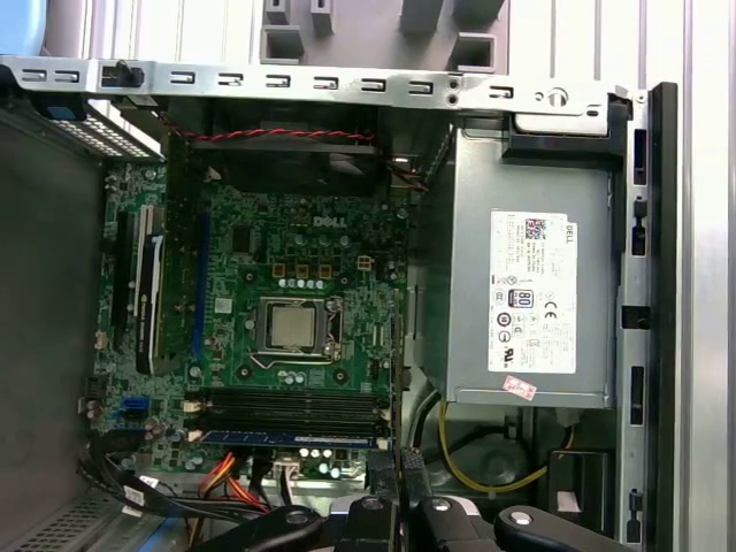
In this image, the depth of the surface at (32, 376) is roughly 11.6 in.
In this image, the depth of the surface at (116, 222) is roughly 14.2 in.
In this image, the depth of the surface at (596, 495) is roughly 8.5 in.
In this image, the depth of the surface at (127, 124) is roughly 11.5 in.
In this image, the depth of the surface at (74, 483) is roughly 13.4 in.
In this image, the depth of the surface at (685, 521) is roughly 14.5 in.
